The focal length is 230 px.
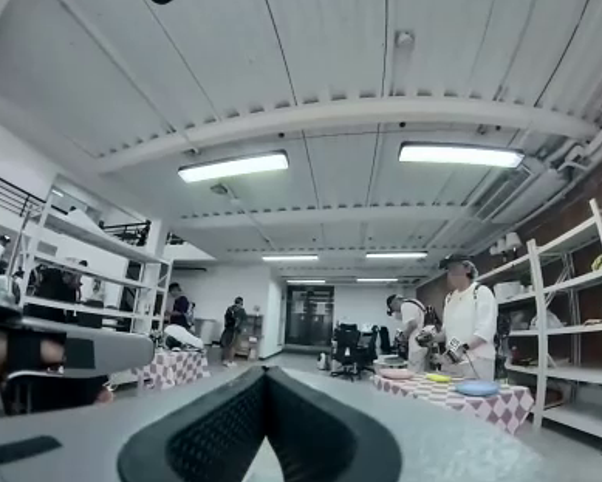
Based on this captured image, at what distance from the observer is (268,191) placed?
3313 mm

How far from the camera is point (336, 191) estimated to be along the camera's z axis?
3.286 m

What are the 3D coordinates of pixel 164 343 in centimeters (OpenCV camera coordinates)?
(-123.1, 93.9, 178.7)

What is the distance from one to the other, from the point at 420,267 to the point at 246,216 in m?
4.527

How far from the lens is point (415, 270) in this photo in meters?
5.762

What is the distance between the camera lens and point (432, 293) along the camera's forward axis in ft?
18.624

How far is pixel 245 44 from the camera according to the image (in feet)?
4.521

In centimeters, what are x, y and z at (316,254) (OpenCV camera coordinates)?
(35.3, 31.2, 527.1)

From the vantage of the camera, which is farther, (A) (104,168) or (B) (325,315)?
(B) (325,315)

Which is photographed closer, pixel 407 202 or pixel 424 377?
pixel 424 377

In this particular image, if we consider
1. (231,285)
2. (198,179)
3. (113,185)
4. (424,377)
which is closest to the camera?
(424,377)

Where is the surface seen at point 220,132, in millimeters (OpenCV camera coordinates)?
(-731, -1034, 2010)

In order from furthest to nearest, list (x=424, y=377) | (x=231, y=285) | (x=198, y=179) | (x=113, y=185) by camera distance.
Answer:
1. (x=231, y=285)
2. (x=113, y=185)
3. (x=198, y=179)
4. (x=424, y=377)

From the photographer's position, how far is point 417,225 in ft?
13.619

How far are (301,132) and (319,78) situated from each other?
0.634 metres

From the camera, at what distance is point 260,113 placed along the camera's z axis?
1976mm

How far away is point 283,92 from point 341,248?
13.243 feet

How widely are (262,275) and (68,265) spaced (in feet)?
14.071

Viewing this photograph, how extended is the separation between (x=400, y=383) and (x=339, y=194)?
102.63 inches

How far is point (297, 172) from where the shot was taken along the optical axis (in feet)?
9.516

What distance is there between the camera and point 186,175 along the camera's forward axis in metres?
2.285

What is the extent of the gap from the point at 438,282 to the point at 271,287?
4280 mm

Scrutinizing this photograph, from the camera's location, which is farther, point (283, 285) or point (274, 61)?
point (283, 285)
